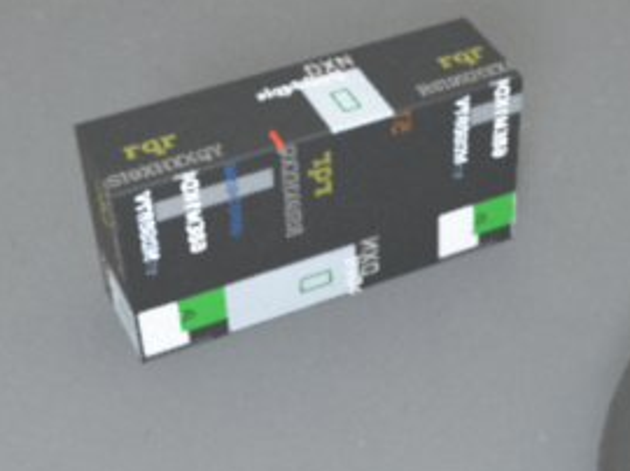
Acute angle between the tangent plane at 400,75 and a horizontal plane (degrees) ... 0
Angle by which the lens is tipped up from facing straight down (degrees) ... 49
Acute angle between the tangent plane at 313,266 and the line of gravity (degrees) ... 0
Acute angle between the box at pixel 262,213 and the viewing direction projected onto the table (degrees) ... 69
